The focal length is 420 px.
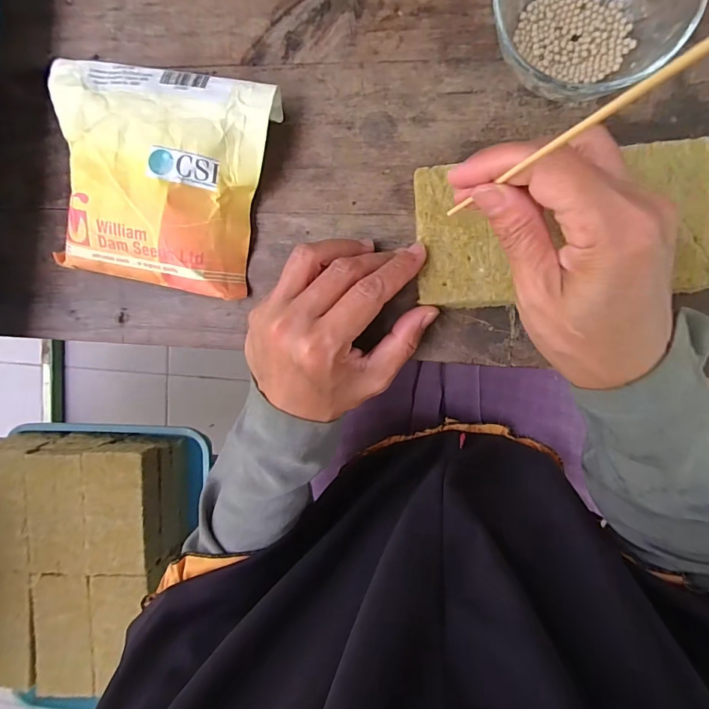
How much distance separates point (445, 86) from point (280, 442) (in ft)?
0.753

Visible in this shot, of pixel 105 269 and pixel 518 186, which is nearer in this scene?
pixel 518 186

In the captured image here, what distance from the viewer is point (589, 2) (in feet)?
0.677

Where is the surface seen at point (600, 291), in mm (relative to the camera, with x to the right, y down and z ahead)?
(91, -24, 150)

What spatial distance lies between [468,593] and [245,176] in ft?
0.877

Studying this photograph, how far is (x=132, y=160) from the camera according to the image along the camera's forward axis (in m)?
0.229

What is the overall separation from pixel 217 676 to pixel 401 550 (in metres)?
0.117

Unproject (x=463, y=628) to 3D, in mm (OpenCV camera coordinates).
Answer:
(57, 141, 222)

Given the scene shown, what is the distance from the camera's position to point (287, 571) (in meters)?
0.290

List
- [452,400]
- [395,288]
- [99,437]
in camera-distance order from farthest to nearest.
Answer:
[99,437], [452,400], [395,288]

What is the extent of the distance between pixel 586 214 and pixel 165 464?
0.572 m

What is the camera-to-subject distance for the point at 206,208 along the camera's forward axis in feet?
0.780

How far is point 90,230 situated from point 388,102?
190 mm

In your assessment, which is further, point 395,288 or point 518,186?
point 395,288

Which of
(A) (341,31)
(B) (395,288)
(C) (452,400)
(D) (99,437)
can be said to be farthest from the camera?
(D) (99,437)

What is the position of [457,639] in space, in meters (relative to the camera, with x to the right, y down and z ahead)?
(0.053, 0.144, 0.219)

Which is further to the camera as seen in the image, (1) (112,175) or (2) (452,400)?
(2) (452,400)

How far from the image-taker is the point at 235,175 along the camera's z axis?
237 mm

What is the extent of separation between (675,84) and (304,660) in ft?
1.226

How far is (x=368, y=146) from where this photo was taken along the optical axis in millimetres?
244

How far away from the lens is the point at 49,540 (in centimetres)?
55.1

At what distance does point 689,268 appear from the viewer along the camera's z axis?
20.1 cm

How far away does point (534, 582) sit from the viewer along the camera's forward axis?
0.757 ft
